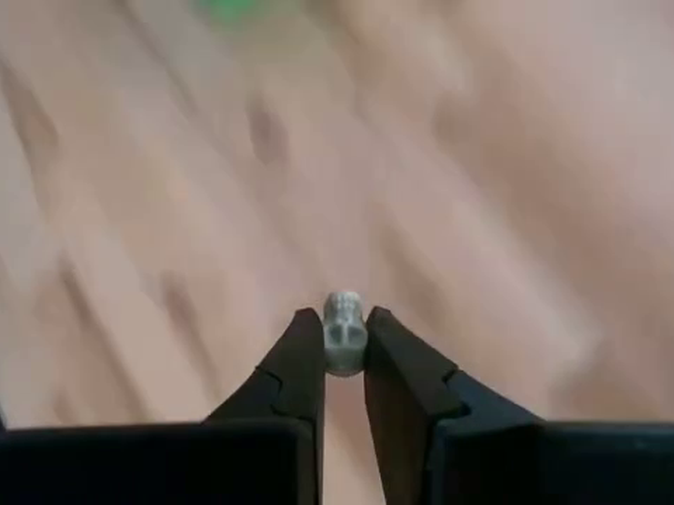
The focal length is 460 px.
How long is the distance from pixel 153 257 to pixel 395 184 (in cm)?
15.1

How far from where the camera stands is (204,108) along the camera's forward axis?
27.7 cm

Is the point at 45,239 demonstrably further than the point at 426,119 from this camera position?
Yes

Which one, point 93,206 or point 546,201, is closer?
point 546,201

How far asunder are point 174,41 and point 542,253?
25.5 cm

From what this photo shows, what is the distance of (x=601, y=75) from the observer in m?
0.234

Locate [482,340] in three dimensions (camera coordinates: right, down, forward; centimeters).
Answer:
(7.2, 4.3, 22.9)

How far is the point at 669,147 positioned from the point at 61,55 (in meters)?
0.373

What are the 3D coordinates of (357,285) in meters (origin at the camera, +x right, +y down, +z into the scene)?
(0.011, 0.018, 0.245)

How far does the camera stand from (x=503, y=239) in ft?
0.766

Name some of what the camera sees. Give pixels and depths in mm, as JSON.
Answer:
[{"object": "tiny pale grey Halloween trinket", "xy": [341, 321], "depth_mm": 97}]

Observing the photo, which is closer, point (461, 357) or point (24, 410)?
point (461, 357)

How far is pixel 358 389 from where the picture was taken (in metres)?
0.239

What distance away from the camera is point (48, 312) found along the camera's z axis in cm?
28.1

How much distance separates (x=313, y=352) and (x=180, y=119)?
24.2 cm

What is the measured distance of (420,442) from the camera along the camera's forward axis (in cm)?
6.4

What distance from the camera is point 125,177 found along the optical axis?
0.283 metres

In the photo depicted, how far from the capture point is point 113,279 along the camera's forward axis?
0.275m
